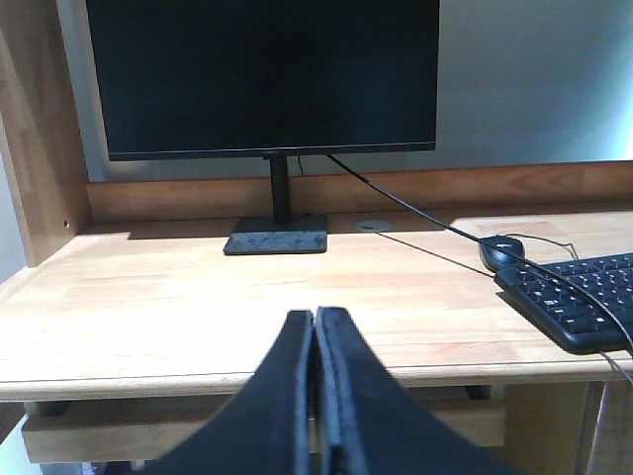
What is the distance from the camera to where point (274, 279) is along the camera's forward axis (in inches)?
28.28

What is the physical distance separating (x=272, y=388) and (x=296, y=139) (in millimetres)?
767

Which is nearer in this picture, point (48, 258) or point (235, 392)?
point (235, 392)

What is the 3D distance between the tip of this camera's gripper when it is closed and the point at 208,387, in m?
0.424

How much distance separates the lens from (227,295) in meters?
0.677

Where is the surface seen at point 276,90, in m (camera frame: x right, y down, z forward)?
(-0.066, -0.211, 0.802)

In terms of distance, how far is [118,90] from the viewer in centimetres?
78.8

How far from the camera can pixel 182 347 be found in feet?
1.823

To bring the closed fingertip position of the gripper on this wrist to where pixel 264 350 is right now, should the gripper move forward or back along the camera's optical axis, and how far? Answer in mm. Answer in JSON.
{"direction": "forward", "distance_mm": 423}

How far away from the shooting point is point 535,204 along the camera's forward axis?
3.297 feet

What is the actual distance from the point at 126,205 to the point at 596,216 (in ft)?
2.992

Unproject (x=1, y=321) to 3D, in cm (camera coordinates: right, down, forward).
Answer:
(-40.2, 13.0, 62.9)

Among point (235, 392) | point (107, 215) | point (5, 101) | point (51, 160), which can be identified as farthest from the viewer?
point (107, 215)

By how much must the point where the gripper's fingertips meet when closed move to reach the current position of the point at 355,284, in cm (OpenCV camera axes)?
(5.4, 6.2, 57.2)

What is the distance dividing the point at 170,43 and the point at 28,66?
234 mm

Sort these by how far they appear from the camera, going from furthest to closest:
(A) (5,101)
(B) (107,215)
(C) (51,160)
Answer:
1. (B) (107,215)
2. (C) (51,160)
3. (A) (5,101)

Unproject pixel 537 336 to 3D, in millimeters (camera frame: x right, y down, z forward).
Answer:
(247, 132, 553)

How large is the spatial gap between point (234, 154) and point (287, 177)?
0.121 meters

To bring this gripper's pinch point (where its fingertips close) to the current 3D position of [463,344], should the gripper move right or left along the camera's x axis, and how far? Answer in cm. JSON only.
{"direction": "right", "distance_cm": 16.1}

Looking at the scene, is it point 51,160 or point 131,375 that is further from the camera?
point 51,160

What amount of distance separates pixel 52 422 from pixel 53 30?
673mm

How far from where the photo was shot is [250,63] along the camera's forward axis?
0.788 m

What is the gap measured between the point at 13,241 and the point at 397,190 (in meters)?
0.687

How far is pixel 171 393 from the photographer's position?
0.508 meters

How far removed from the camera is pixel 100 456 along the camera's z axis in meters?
0.539

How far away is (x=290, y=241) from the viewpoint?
83.7 centimetres
